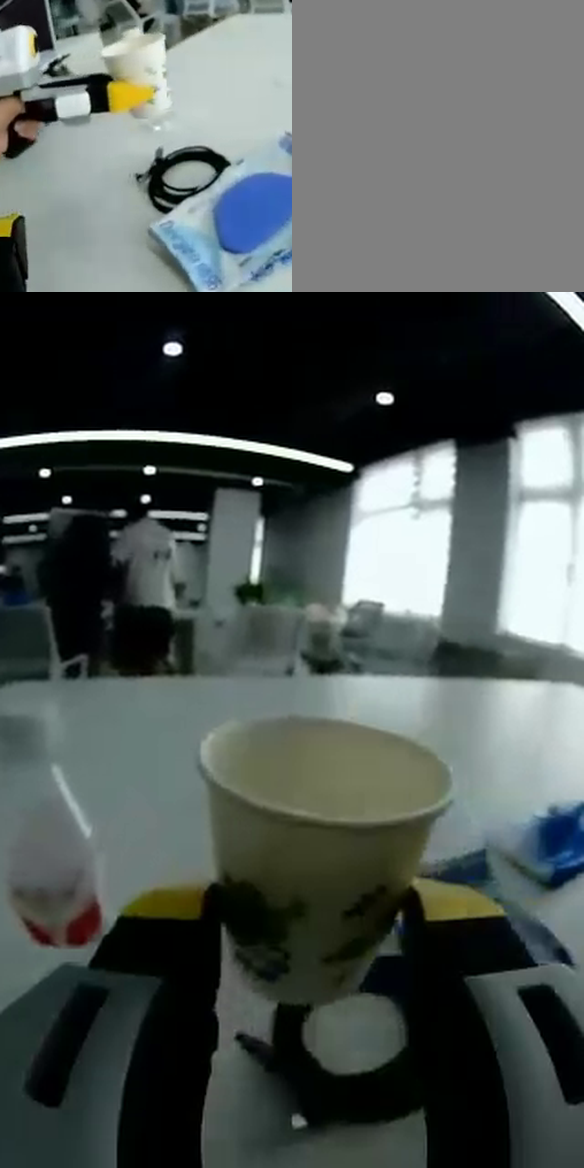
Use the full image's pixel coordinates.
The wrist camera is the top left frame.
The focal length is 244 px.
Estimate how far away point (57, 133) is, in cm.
53.2
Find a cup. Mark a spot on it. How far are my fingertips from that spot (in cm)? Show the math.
Where the fingertips would meet: at (182, 212), depth ≈ 12.8 cm
Cup: at (138, 62), depth ≈ 23.1 cm
Forward = object depth − fingertip depth = 23.1 − 12.8 = 10.3 cm
Right of the fingertips ≈ -3.4 cm
Down from the fingertips ≈ -10.3 cm
Total distance = √(forward² + right² + down²) = √(10.3² + (-3.4)² + (-10.3)²) = 15.0 cm
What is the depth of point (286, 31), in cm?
68.0
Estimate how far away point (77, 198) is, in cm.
33.1
